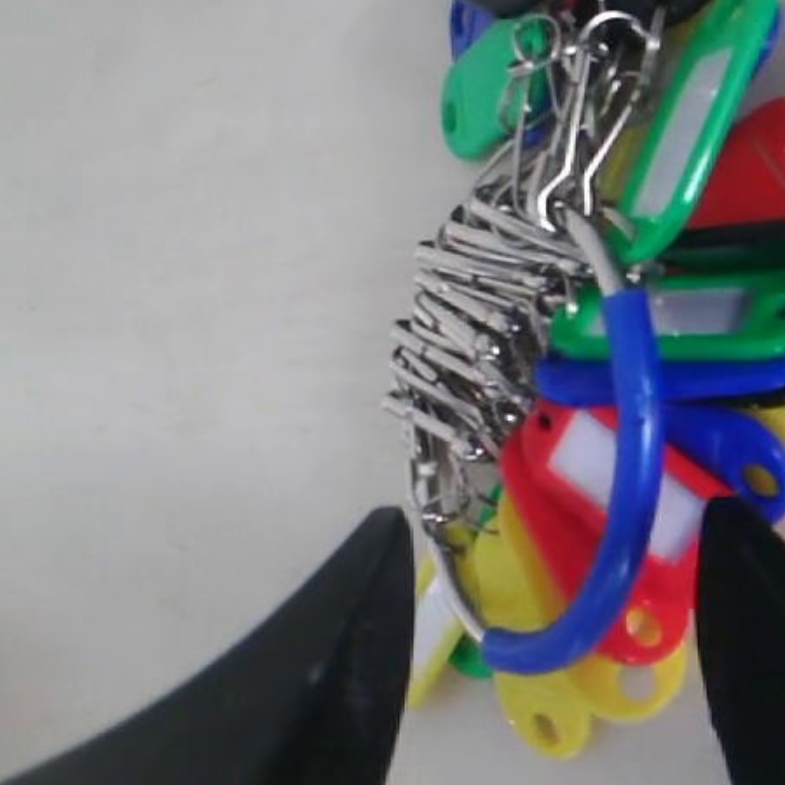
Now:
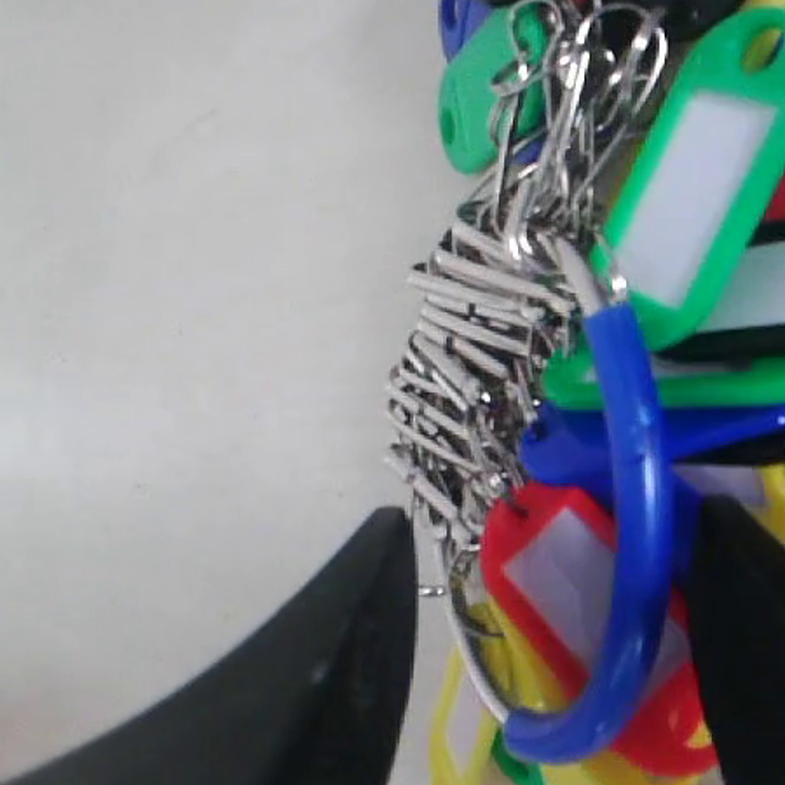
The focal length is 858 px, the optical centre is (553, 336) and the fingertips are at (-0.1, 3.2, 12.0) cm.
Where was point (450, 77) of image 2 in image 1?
[456, 75]
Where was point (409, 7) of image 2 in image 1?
[420, 16]
